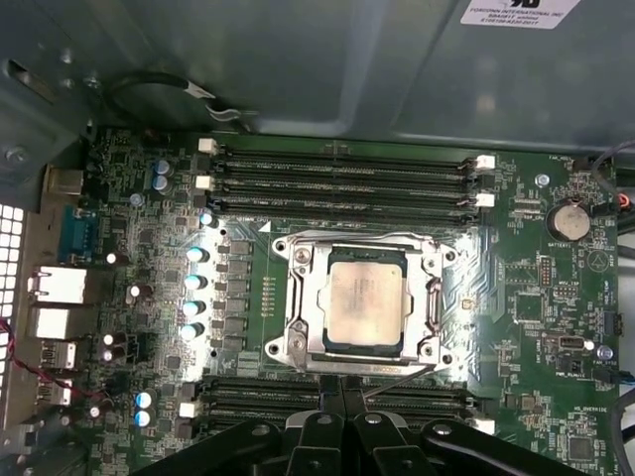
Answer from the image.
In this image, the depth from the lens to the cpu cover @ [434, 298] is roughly 211 millimetres.
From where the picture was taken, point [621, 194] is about 202 millimetres away.
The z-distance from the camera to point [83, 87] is 171 millimetres.
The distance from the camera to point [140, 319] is 212 millimetres.
